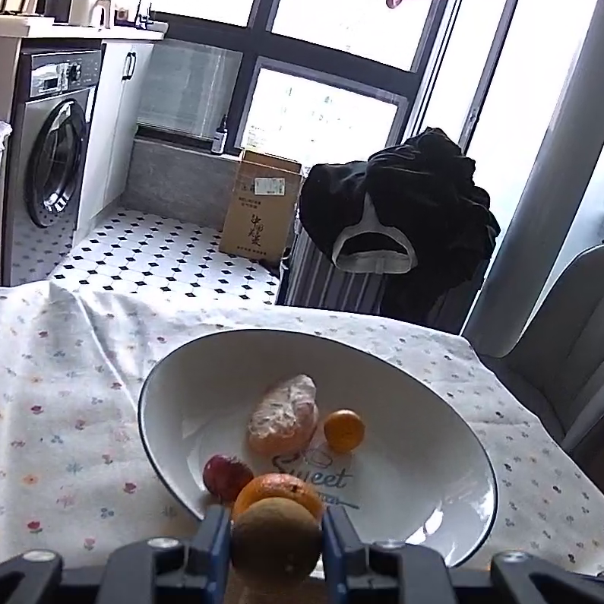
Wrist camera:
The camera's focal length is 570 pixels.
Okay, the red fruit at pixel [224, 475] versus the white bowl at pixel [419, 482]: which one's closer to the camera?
The red fruit is in front.
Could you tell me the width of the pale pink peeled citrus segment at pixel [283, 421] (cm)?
Maybe 4.0 centimeters.
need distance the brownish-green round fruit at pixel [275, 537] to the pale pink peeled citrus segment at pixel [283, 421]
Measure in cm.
Approximately 19.5 centimeters.
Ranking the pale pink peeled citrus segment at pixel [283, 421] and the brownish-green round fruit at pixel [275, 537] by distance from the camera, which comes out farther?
It's the pale pink peeled citrus segment.
